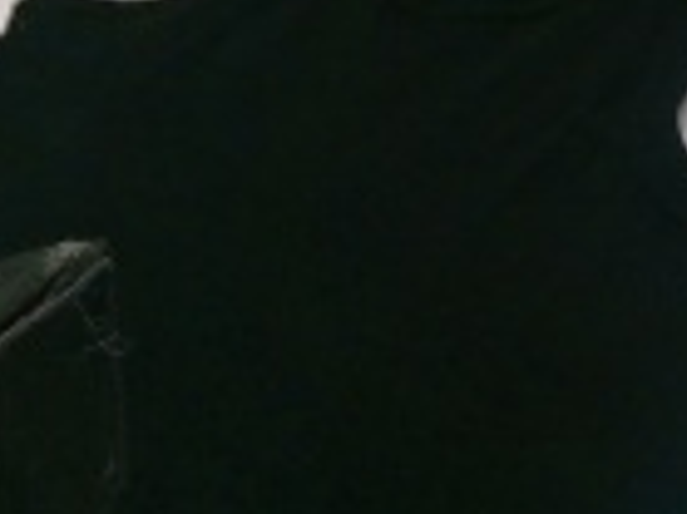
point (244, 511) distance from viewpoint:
25.3 centimeters
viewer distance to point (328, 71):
38.0 centimeters
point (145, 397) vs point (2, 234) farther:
point (2, 234)
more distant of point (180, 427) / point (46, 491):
point (180, 427)
